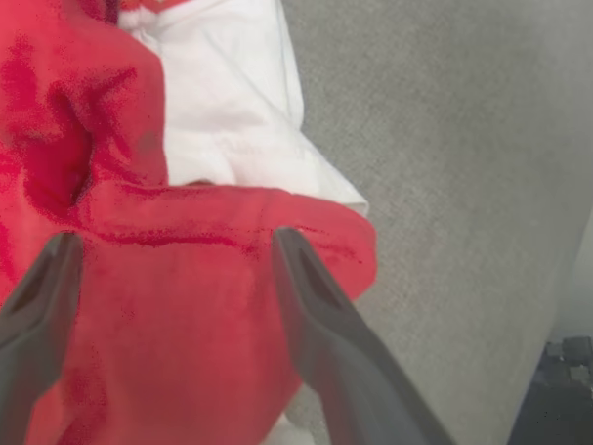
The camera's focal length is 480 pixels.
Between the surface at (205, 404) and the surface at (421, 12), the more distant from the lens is the surface at (421, 12).
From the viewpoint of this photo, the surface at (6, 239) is 11.4 cm away.
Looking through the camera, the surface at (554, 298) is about 23.1 cm away.
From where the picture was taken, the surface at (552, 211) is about 24.8 cm away.
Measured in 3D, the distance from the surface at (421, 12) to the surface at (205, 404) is 24.2 cm.
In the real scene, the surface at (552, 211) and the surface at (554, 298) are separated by 4.3 cm, point to point.
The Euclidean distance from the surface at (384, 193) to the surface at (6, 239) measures 15.7 cm.
